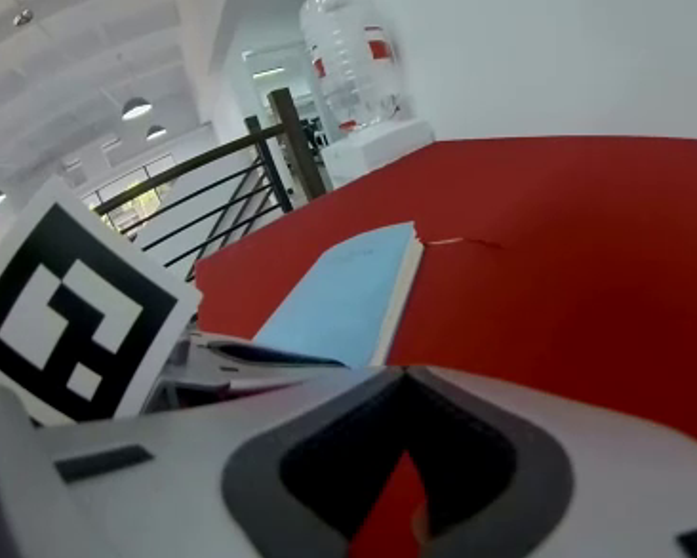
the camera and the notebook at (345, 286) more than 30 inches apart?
No

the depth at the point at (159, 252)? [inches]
Around 95.6 inches.

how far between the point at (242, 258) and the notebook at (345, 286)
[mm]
Looks like 317 millimeters.

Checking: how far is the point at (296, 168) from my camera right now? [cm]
About 231.8 centimeters from the camera.

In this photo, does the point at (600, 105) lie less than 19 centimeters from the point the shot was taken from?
No

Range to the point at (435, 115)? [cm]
Roughly 77.8 centimeters from the viewpoint.

